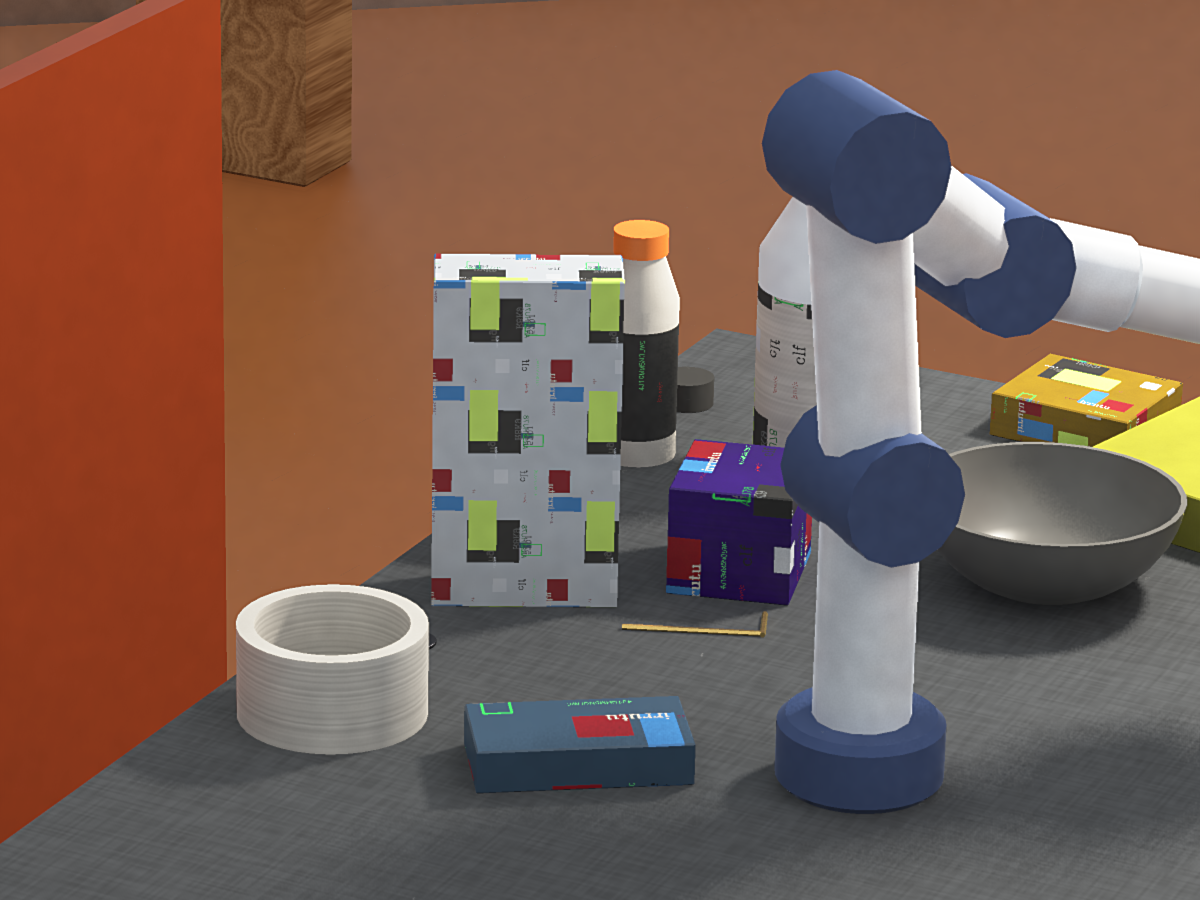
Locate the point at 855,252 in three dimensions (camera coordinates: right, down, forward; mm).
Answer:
(114, -88, 2157)

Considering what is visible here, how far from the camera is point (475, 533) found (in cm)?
245.0

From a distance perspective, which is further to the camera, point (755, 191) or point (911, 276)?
point (755, 191)

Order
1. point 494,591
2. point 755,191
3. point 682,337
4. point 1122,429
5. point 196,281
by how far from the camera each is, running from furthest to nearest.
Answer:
point 755,191, point 682,337, point 196,281, point 1122,429, point 494,591

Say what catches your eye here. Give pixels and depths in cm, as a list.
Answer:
- cap [694,390]: 271.8 cm

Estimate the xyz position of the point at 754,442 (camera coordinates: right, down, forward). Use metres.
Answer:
(0.084, -0.004, 2.622)

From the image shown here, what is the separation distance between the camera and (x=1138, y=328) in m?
2.320

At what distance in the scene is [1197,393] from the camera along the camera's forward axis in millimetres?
4485

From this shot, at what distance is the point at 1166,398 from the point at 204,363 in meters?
0.648

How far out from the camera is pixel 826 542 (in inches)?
87.70

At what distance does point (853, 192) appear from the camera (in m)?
2.128

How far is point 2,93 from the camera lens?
2.741 m

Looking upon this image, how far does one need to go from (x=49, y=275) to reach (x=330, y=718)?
611mm

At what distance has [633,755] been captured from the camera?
226.6 cm

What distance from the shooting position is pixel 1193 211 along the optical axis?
4.969 metres

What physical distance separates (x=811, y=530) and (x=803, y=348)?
10.5 centimetres

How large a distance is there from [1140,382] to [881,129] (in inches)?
24.48

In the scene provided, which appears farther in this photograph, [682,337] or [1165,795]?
[682,337]
